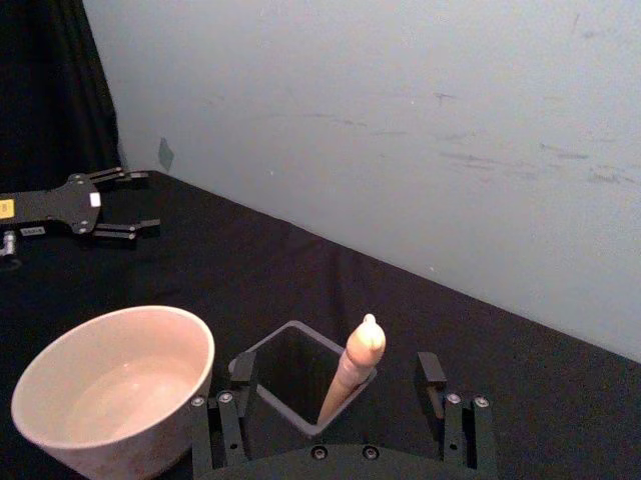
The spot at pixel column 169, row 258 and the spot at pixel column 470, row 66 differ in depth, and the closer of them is the spot at pixel column 470, row 66.
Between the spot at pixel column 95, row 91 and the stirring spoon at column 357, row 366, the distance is 95 cm.
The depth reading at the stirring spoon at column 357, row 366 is 19 cm.
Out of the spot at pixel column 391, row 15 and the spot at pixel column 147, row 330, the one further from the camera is the spot at pixel column 391, row 15.
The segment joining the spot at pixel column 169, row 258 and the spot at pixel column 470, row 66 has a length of 44 cm.
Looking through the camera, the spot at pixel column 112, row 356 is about 33 cm away.
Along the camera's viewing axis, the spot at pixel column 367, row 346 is 18 cm out.
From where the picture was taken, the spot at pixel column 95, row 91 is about 88 cm away.
